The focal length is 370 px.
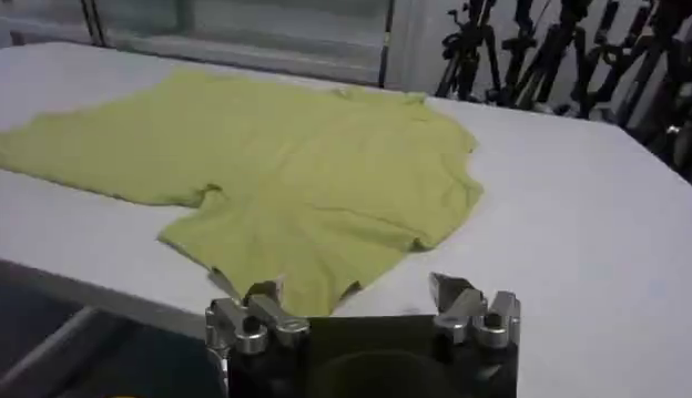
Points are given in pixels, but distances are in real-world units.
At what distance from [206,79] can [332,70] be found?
55.4 cm

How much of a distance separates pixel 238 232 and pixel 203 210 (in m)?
0.048

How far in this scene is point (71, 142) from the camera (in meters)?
0.411

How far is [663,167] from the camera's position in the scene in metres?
0.485

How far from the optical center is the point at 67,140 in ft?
1.363

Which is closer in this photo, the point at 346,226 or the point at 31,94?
the point at 346,226

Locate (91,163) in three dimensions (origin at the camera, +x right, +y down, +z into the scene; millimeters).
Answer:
(-258, -36, 373)

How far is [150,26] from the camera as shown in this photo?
4.605 feet

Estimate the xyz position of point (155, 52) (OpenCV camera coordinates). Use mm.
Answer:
(-663, -509, 1293)

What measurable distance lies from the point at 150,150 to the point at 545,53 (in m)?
1.179

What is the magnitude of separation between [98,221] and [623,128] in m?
1.362

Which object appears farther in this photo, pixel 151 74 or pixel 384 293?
pixel 151 74

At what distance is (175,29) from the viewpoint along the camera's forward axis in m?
1.522

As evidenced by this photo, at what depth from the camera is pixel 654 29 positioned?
1.067 m

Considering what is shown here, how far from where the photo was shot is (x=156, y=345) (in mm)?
1026

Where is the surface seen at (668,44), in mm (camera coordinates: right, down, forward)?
(929, -443, 1045)

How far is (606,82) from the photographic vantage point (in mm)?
1258

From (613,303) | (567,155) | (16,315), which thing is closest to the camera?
(613,303)

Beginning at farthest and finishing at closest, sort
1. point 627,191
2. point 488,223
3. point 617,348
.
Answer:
point 627,191 → point 488,223 → point 617,348

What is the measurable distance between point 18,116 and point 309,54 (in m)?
0.950

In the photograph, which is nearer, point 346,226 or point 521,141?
point 346,226

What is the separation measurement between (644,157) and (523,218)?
31.4 centimetres

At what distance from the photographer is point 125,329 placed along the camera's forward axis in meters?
1.057
